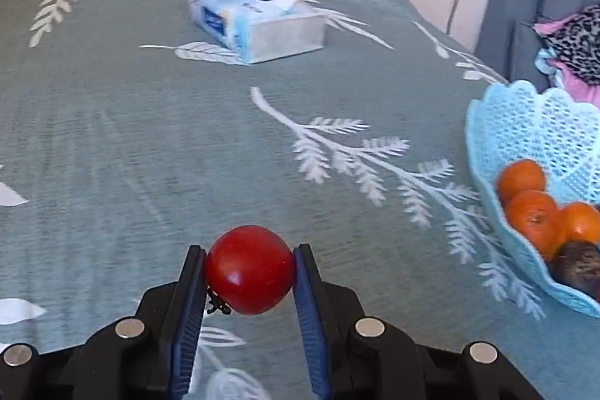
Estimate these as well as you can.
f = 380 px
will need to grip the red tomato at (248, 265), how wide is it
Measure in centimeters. Approx. 2.7 cm.
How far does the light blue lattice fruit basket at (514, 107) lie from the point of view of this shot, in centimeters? Approx. 25.6 cm.
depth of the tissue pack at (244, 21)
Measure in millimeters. Approx. 315 mm.
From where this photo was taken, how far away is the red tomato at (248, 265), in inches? Approx. 4.2 in.
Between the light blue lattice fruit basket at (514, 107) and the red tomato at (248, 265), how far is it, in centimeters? Approx. 27.6 cm.
